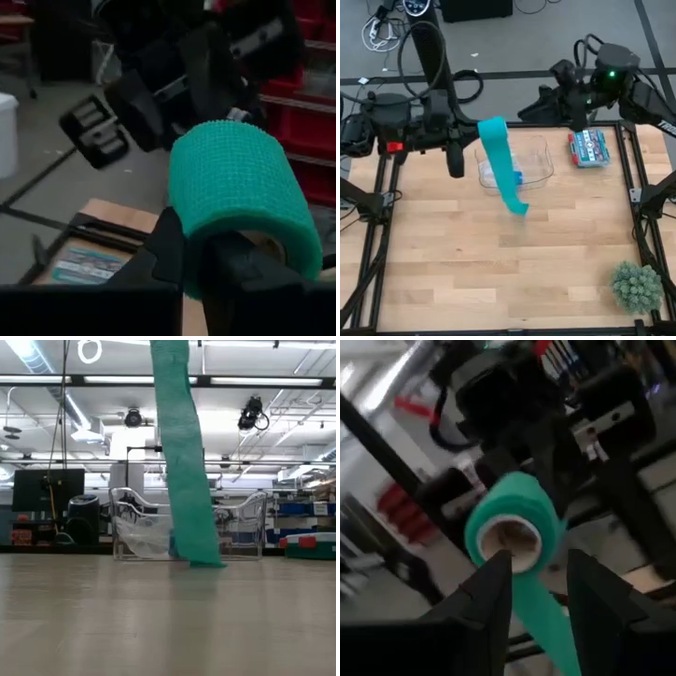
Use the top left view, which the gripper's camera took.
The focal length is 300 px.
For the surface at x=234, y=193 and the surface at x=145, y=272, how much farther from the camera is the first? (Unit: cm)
Roughly 2.8cm.
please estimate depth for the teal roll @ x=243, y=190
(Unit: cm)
9.0cm or so.
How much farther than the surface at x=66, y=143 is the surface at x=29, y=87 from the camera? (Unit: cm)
Close to 94.6cm.
